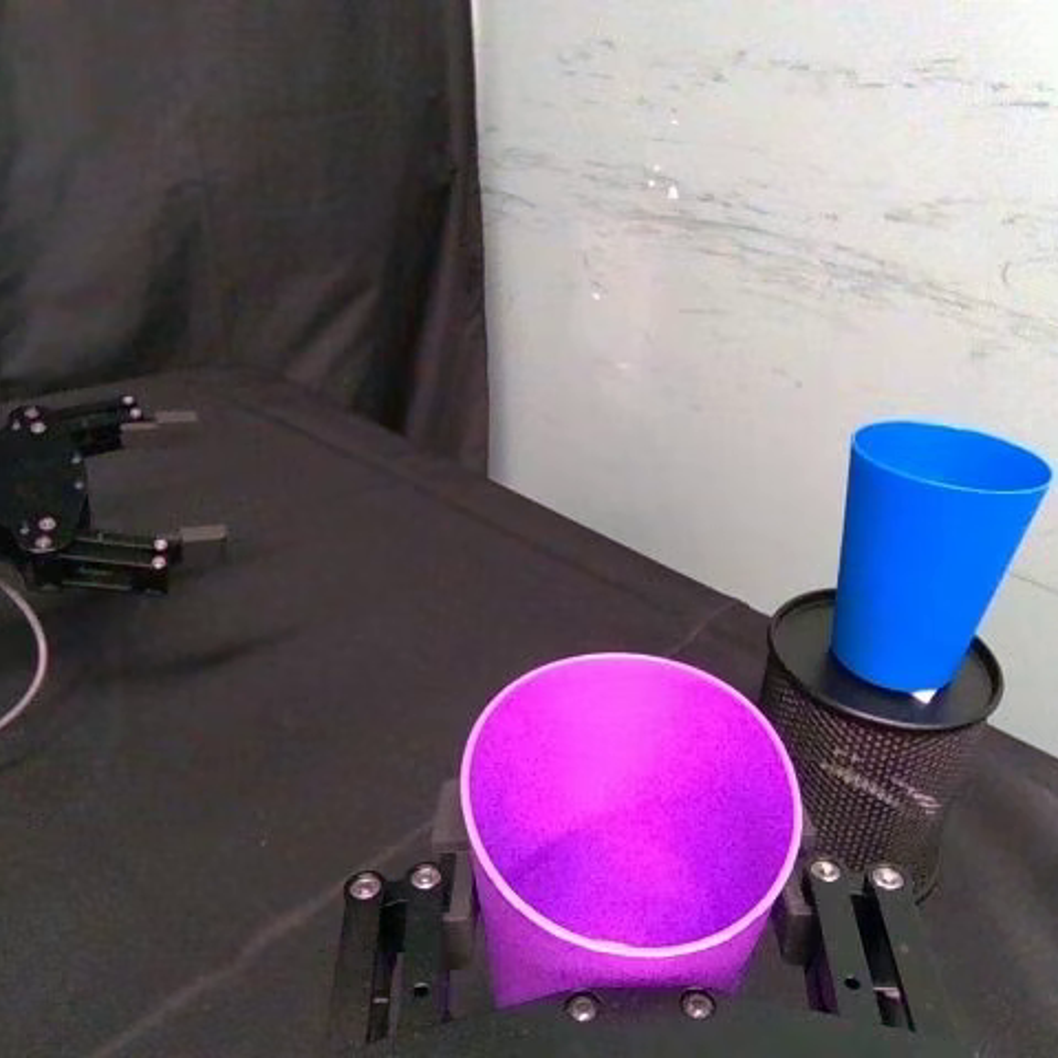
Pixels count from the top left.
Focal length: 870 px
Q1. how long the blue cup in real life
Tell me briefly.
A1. 9cm.

